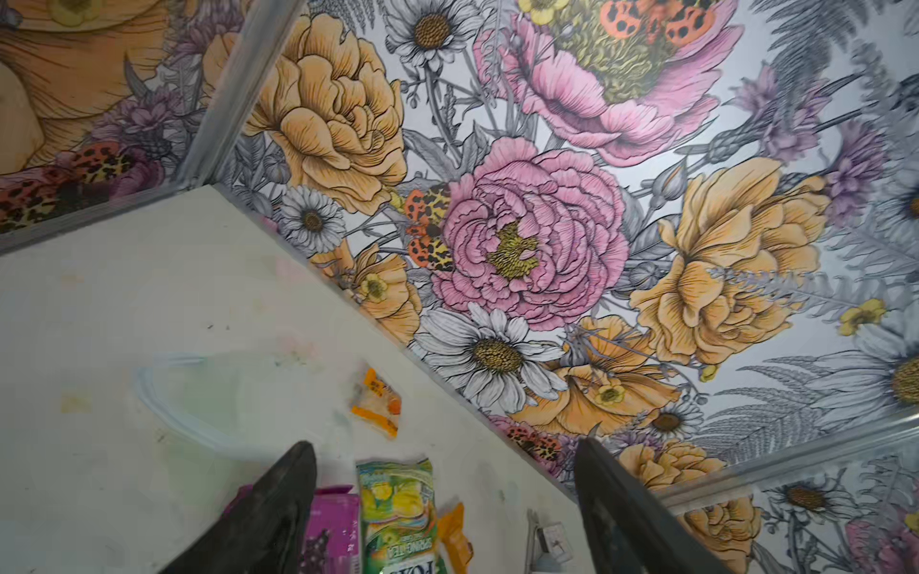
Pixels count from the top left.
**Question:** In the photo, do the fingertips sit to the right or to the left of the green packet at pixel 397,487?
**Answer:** right

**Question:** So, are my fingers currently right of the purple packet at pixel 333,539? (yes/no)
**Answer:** yes

